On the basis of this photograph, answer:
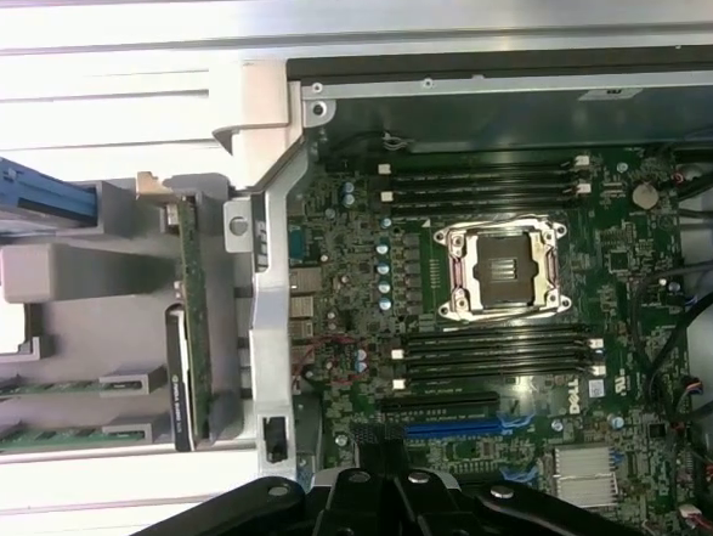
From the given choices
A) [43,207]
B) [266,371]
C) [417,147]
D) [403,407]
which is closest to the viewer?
[266,371]

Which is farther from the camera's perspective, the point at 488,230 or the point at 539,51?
the point at 488,230

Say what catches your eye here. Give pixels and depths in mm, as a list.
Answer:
- ram sticks (38,389): 352 mm
- motherboard (368,283): 361 mm
- CPU socket (501,265): 363 mm

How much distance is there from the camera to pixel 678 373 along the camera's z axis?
367mm

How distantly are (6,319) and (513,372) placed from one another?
0.38m

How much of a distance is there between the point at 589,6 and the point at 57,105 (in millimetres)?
439

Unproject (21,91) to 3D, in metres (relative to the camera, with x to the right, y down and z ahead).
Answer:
(-0.269, -0.141, 0.377)

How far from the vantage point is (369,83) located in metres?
0.21

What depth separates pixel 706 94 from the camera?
0.24 metres

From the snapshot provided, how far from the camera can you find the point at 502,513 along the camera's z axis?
0.09 metres

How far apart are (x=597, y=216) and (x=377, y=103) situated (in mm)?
230

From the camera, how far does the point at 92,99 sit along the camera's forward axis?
1.242ft

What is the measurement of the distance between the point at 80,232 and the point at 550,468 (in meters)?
0.39

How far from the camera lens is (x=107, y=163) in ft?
1.24

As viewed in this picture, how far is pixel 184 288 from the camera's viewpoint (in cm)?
29.4

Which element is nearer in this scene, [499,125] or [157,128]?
[499,125]

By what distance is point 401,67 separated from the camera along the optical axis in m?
0.21

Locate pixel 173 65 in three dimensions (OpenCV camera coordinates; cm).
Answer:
(-14.8, -16.4, 38.1)
